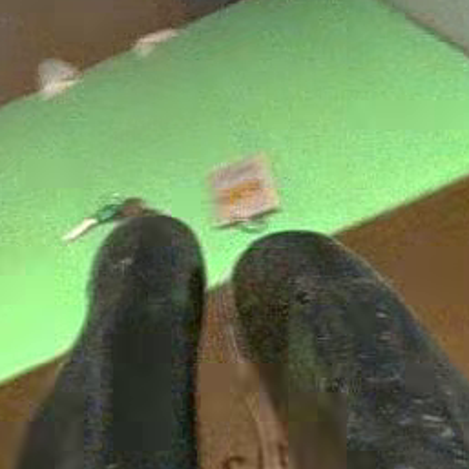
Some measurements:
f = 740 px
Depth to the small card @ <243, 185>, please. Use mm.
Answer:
598 millimeters
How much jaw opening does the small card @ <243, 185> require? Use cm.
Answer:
5.0 centimeters
